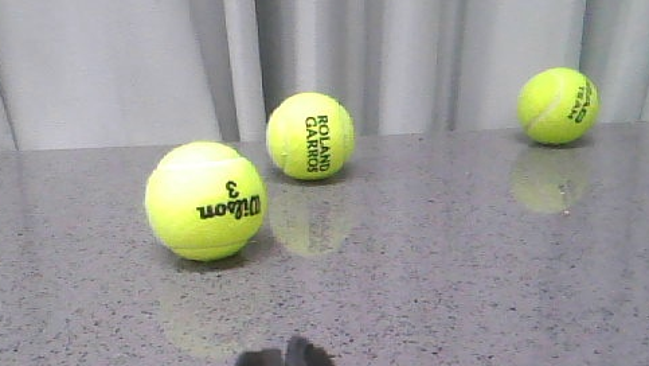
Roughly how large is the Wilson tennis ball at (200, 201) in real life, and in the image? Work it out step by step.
True size ≈ 6.6 cm
Opposite edges: (145, 201), (265, 201)
Size in the image = 265 − 145 = 120 px
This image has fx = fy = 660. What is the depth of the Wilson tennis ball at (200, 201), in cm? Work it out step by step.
Distance = focal length × true size ÷ size in the image = 660 × 6.6 ÷ 120 = 36.3 cm
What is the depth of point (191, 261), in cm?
38.4
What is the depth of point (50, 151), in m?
0.638
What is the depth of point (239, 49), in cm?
61.5
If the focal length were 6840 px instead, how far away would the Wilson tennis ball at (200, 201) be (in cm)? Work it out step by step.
Distance = focal length × true size ÷ size in the image = 6840 × 6.6 ÷ 120 = 376.2 cm
